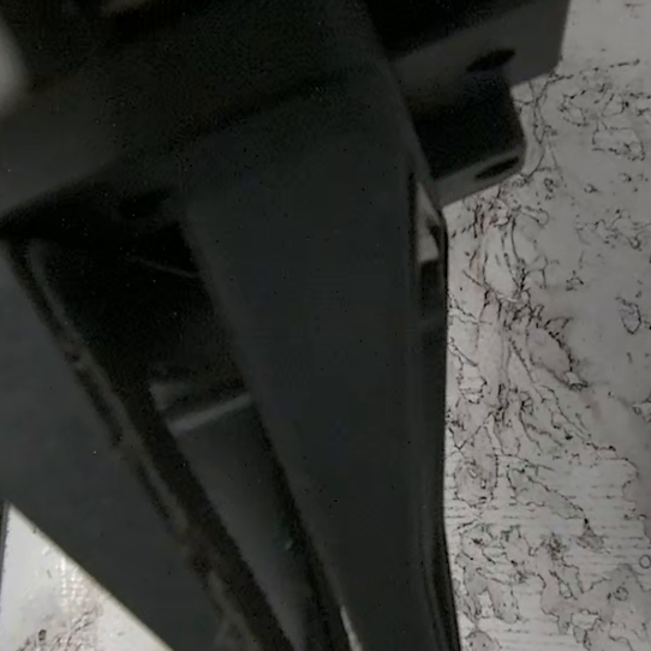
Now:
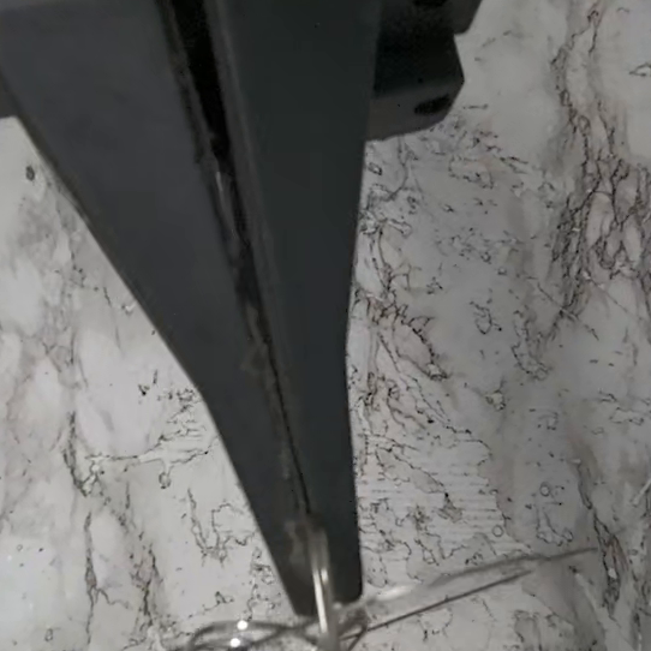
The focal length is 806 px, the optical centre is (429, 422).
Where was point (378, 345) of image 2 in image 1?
[510, 352]
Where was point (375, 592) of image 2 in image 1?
[505, 630]
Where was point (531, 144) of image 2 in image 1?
out of view
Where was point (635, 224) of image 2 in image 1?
out of view
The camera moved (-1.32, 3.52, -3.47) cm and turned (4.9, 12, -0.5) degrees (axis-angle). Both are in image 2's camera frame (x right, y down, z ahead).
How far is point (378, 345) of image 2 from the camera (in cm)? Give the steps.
Match in image 1: (510, 352)
Lens distortion: small
Without the rotation = (510, 352) rotated by (-4.9, -12, 0.5) degrees = (341, 421)
Shift in y = 421 - 345 = 76 px
Pixels from centre = 421 - 422 = -1 px
Depth = (focal length * move down - pixels from centre * move ahead) / shift = (806 * 3.52 - (-1) * (-3.47)) / 76 = (2837.12 - 3.47) / 76 = 2833.65 / 76 = 37.3 cm
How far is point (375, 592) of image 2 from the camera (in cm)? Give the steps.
Match in image 1: (505, 630)
Lens distortion: small, but non-square pixels can throw off triangulation
Depth: about 34.7 cm
